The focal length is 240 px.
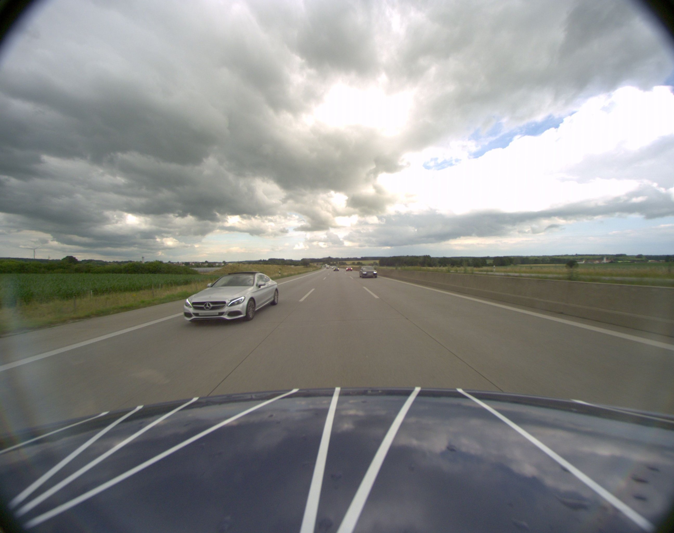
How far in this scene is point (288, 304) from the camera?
10.7 meters

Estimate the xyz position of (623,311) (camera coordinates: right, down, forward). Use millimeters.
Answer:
(6272, 941, 5208)

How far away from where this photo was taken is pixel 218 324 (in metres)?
7.14

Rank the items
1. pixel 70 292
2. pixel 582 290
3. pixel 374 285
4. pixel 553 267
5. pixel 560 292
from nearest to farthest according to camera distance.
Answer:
pixel 582 290 → pixel 560 292 → pixel 374 285 → pixel 70 292 → pixel 553 267

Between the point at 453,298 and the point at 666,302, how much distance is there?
21.4 feet

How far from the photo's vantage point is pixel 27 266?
5949 cm

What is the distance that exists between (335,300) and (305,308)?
7.51 feet

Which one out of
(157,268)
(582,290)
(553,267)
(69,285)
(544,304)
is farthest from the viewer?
(157,268)

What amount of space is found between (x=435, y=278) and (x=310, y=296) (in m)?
8.24

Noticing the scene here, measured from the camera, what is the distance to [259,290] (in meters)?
8.01

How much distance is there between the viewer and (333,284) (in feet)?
69.4

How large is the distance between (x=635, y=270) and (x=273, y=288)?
3445 cm

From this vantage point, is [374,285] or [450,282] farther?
[374,285]

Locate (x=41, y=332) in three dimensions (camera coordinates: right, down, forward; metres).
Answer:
(-8.67, 1.85, 6.93)

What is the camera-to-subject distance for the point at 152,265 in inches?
2485

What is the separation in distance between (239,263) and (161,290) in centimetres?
4691

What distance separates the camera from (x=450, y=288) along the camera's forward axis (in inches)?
518

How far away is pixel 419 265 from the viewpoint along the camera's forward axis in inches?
793

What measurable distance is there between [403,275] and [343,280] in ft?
20.8

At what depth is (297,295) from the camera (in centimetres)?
1379

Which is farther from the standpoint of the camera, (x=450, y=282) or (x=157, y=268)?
(x=157, y=268)

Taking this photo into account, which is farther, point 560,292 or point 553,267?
point 553,267

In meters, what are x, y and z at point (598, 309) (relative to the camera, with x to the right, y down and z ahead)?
(6.34, 0.98, 5.76)
